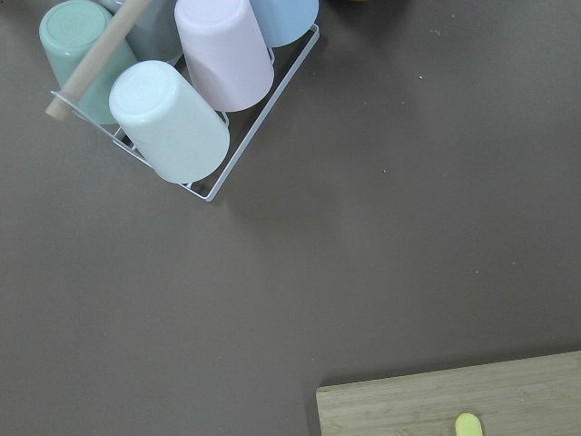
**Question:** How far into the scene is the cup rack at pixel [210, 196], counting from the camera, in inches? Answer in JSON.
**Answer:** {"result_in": 17.5}

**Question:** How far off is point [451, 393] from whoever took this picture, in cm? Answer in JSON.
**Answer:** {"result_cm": 37.7}

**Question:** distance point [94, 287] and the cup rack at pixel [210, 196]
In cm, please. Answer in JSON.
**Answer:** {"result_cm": 15.5}

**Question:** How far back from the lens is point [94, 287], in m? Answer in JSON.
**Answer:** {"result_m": 0.446}

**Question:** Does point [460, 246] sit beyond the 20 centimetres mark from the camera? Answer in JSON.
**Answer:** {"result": true}

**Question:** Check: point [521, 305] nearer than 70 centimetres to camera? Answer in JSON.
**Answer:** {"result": true}

